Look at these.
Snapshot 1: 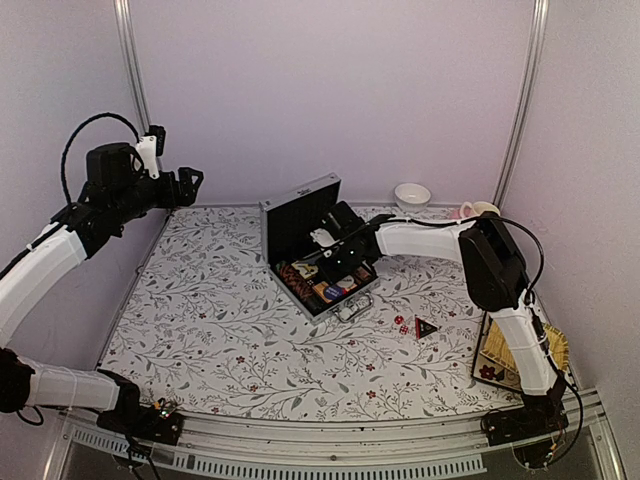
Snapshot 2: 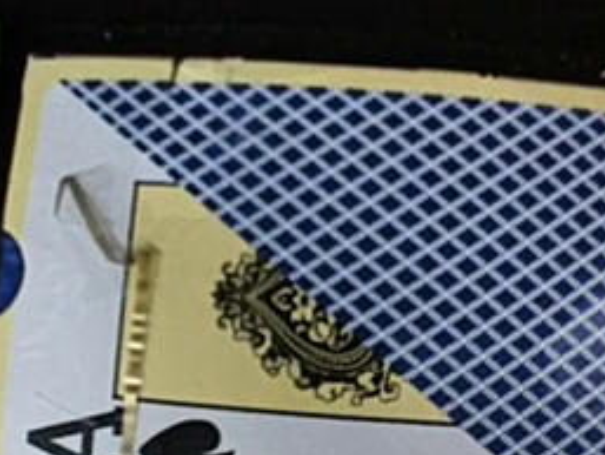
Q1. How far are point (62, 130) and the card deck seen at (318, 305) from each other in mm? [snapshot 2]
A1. It's about 43 millimeters.

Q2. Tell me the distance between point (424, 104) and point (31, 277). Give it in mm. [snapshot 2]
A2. About 58 millimeters apart.

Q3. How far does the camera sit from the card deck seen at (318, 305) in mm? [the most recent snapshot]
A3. Looks like 101 millimeters.

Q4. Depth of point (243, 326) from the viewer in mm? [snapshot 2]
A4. Looks like 101 millimeters.

